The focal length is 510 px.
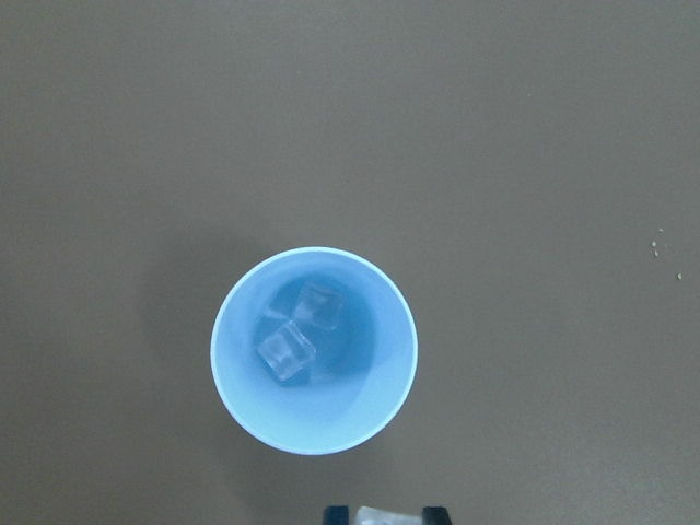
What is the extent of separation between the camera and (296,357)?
26.2 cm

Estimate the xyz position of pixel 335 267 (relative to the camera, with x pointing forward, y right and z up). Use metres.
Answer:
(0.216, -0.007, -0.001)

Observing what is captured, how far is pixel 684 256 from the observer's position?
0.30 metres

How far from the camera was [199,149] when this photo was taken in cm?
26.9

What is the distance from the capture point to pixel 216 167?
0.27m

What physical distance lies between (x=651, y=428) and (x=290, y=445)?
22.0 centimetres

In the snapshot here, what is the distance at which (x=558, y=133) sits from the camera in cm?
29.2

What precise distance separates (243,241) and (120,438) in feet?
0.39

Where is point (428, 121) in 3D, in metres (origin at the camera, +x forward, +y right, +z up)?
(0.284, 0.043, 0.080)

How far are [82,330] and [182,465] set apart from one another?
0.09 m

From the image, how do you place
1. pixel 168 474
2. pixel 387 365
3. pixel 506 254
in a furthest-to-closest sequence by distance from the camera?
pixel 506 254 > pixel 168 474 > pixel 387 365

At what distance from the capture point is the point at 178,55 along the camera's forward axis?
0.27 metres

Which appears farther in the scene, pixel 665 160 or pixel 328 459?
pixel 665 160

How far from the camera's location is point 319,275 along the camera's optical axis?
24.4cm

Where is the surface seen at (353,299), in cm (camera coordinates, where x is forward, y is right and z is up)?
(25.0, 0.2, -1.7)

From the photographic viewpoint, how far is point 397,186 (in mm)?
280

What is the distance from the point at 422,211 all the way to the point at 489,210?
0.125 feet

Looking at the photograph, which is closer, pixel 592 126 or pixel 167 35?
pixel 167 35

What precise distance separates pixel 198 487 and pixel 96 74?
22.0 cm

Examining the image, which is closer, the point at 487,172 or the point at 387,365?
the point at 387,365

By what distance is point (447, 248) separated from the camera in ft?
0.92

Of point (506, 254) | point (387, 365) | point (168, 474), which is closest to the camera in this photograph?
point (387, 365)

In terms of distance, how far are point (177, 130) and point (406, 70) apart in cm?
12.9
